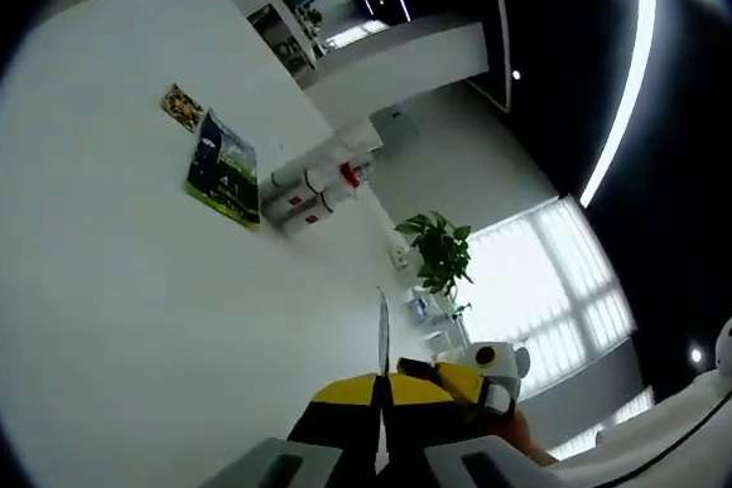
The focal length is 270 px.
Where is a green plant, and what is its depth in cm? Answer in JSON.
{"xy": [439, 241], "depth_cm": 109.9}
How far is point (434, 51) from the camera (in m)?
2.100
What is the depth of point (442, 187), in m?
2.835
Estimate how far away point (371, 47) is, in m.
2.131
